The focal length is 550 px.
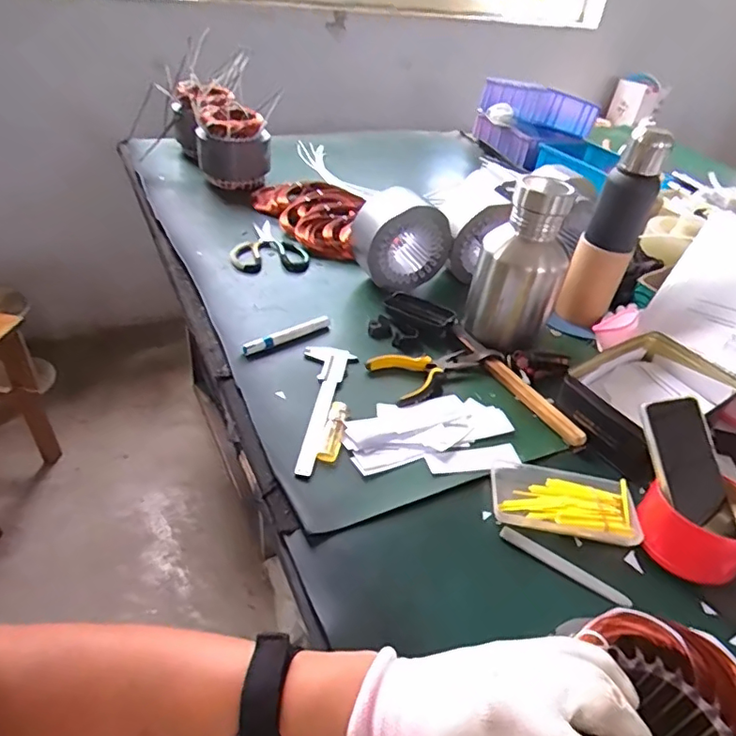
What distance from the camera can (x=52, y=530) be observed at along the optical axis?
56.53 inches

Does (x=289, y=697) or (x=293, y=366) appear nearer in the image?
(x=289, y=697)

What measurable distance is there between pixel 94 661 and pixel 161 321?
1.690 meters

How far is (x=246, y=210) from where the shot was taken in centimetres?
108.3

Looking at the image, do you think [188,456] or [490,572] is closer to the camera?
[490,572]

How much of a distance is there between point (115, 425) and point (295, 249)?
96.1 centimetres

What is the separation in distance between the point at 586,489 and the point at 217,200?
2.892 ft

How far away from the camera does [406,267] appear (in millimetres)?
896

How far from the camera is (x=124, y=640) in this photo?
1.121ft

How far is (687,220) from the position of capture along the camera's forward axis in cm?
101.1

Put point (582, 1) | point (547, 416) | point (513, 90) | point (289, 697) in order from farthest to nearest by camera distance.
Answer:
point (582, 1) → point (513, 90) → point (547, 416) → point (289, 697)

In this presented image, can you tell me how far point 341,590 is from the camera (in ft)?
1.614

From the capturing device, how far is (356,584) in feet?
1.639

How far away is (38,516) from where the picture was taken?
146.2 cm

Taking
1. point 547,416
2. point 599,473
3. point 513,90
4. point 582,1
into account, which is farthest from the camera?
point 582,1

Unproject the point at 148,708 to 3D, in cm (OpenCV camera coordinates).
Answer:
(-12.7, 19.7, 31.6)

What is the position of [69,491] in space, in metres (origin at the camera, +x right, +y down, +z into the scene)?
(-0.806, 0.334, 1.479)

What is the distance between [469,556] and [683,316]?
53.7cm

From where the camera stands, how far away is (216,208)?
1086 millimetres

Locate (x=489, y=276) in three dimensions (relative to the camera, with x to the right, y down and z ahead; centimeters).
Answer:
(17.4, -13.1, 78.2)

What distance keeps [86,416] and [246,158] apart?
3.108 feet

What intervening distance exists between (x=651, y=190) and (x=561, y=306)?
21.4 cm

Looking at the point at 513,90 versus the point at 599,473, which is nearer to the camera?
the point at 599,473
